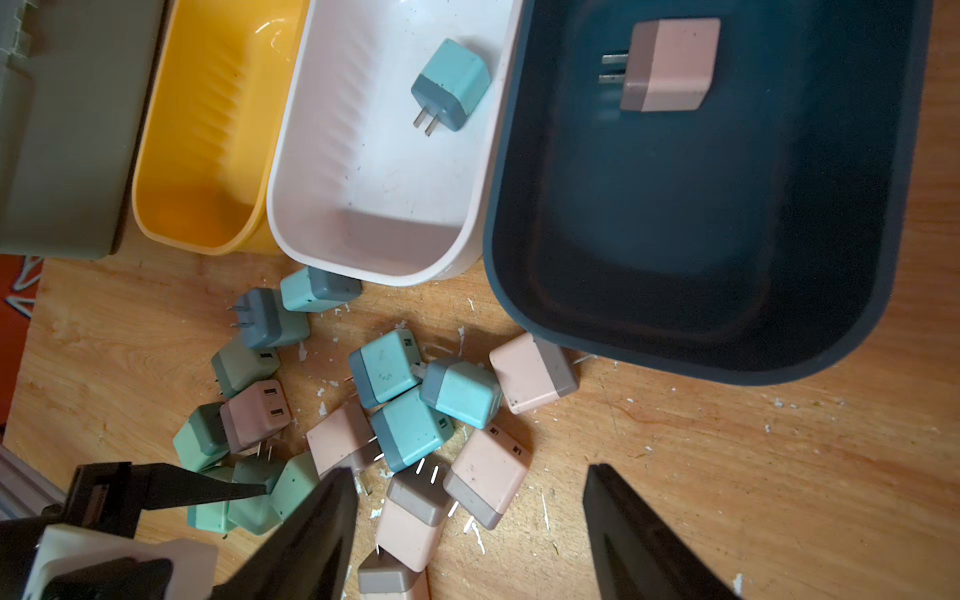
Prompt: To pick up the teal plug at (451, 84), how wide is it across, in inches? Answer in a sentence.
Response: The width of the teal plug at (451, 84) is 1.8 in.

Prompt: Which would the camera see as farther away: the teal plug at (451, 84) or the white tray at (378, 192)? Answer in a sentence.
Response: Of the pair the teal plug at (451, 84) and the white tray at (378, 192), the one farther out is the white tray.

Prompt: Camera distance of the yellow tray at (231, 44), in inches? Answer in a sentence.
Response: Looking through the camera, the yellow tray at (231, 44) is about 13.5 in away.

